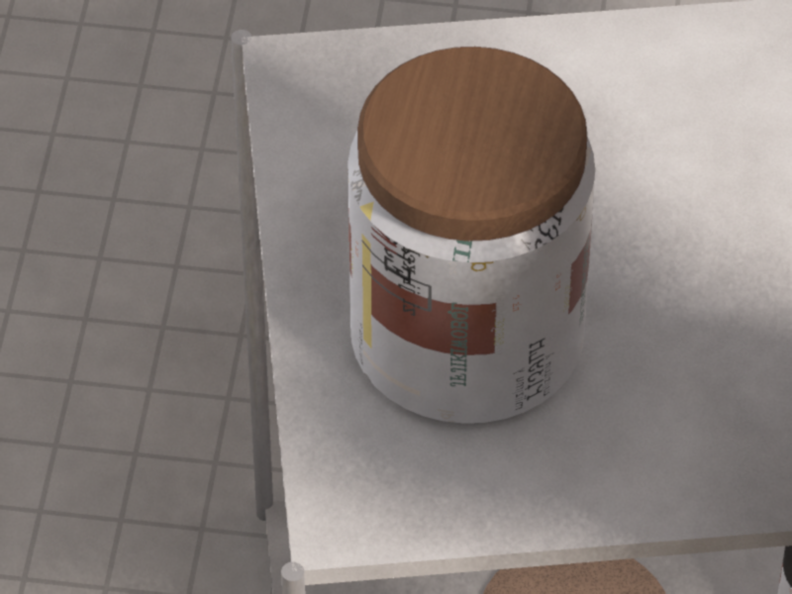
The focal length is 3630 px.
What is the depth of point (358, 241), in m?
1.252
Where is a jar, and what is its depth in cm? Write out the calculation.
Pixel: (469, 234)
Endpoints: (471, 47), (471, 422)
Apparent size = 422 − 47 = 375 px
Real size ≈ 13.6 cm
Distance from the camera = focal length × real size / apparent size = 3630 × 13.6 / 375 = 131.6 cm
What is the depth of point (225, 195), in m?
1.788
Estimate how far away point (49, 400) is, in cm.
171.0
